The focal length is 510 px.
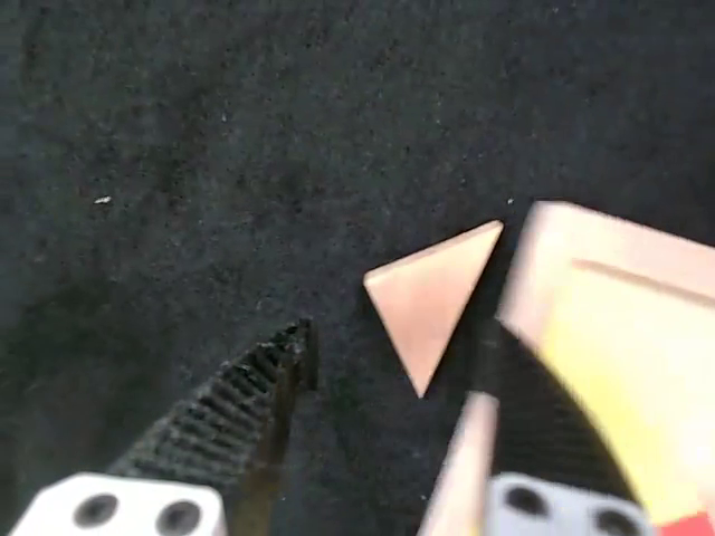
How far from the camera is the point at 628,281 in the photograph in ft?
0.412

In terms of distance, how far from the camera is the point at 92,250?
0.459 ft

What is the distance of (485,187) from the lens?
12.3 cm

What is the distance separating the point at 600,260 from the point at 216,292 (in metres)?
0.099

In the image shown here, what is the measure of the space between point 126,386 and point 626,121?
0.491 feet

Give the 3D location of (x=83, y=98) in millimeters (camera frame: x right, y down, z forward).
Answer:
(-68, -41, 130)

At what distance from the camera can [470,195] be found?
0.405 ft

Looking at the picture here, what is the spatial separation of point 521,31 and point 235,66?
67 mm

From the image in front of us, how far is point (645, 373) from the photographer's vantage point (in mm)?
130

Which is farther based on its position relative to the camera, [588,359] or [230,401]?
[588,359]

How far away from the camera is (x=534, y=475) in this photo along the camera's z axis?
8.2cm

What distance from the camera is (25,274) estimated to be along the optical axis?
0.474ft

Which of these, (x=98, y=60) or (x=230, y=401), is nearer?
(x=230, y=401)

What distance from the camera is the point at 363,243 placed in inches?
5.10

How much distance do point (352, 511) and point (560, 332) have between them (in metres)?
0.079

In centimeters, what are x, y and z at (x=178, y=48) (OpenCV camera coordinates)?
(-4.2, -5.1, 12.4)

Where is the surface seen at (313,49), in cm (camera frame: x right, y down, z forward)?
(-0.9, -5.0, 12.0)

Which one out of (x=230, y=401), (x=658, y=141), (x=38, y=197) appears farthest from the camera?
(x=38, y=197)

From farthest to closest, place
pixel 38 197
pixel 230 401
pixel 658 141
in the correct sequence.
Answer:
pixel 38 197 → pixel 658 141 → pixel 230 401

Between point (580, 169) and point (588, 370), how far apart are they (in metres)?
0.052

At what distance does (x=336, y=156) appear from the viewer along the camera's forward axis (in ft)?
0.411

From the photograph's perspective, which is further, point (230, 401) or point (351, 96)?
point (351, 96)

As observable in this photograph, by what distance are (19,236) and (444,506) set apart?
5.53 inches
